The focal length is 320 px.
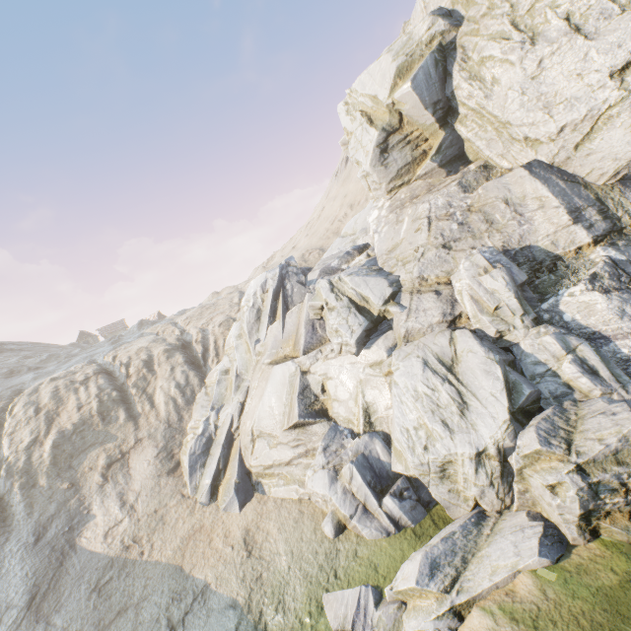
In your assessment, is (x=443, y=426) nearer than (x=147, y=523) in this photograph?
Yes

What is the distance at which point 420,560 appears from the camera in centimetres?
930

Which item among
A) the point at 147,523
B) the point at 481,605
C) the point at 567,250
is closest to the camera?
the point at 481,605

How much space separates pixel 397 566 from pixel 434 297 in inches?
430

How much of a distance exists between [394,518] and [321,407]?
20.0 ft

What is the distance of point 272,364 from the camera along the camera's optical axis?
66.3ft

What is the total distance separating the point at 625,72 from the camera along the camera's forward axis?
12.3m

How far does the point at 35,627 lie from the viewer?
1338 centimetres

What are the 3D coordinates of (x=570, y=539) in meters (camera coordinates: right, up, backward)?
(6.58, -5.79, -8.15)

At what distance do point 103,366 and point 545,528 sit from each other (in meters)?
40.8

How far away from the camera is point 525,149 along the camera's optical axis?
1559 cm

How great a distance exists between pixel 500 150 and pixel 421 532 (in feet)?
59.8

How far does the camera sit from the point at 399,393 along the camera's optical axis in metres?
13.4

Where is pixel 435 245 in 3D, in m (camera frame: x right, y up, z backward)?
(6.36, 3.69, -16.75)

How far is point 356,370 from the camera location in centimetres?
1641

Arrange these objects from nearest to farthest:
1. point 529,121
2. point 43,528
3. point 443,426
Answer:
1. point 443,426
2. point 529,121
3. point 43,528

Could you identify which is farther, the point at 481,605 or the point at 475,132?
the point at 475,132

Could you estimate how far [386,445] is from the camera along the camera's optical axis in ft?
45.3

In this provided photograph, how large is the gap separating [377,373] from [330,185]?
62.9m

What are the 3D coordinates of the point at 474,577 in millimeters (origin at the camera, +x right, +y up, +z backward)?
(4341, -7137, -8602)

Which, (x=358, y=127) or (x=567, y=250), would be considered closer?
(x=567, y=250)

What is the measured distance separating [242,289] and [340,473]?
43908 millimetres

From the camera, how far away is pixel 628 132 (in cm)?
1275
